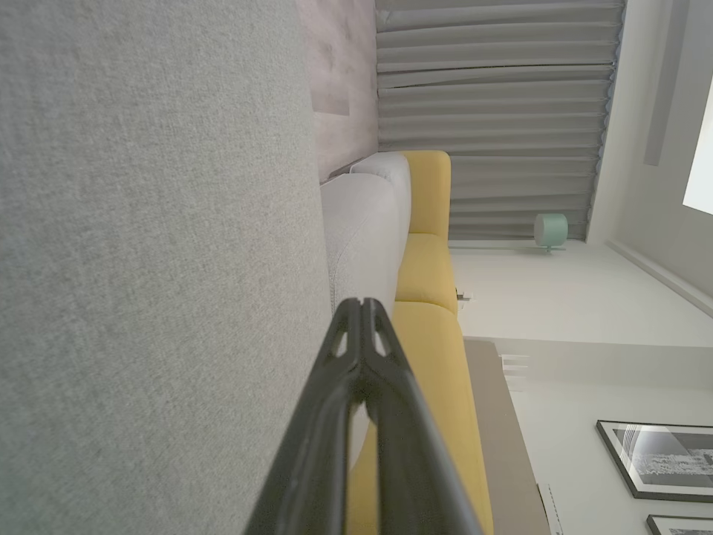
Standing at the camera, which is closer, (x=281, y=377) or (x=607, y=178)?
(x=281, y=377)

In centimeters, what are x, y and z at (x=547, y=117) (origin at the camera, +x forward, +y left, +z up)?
(324.4, -170.7, 134.3)

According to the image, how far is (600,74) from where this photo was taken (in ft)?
10.027

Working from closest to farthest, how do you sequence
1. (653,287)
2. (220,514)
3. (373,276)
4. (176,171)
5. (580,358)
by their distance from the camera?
1. (176,171)
2. (220,514)
3. (373,276)
4. (580,358)
5. (653,287)

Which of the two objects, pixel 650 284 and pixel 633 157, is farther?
pixel 633 157

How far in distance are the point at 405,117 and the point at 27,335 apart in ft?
12.082

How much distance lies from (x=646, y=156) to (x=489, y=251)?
148.5cm

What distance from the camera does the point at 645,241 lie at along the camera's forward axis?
2.962 m

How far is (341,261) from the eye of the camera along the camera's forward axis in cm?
67.3

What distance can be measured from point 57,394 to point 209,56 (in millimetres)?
167

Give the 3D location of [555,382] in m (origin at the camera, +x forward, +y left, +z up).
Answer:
(2.005, -1.137, -0.655)

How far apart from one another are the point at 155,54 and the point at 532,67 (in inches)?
147.80

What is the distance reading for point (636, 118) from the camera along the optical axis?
3.047m

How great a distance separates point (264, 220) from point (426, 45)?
358.4 cm

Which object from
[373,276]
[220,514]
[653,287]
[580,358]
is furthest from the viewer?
[653,287]

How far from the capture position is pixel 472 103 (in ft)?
10.848

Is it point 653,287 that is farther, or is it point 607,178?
point 607,178

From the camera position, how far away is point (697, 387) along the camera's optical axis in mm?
1872

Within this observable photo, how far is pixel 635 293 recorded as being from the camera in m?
2.413

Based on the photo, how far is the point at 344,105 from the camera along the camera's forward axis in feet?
6.953

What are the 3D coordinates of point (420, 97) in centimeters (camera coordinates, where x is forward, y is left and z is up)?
(336.8, -58.3, 155.9)

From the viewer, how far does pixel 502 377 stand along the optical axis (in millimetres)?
1687

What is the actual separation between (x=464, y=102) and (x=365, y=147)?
116.3cm
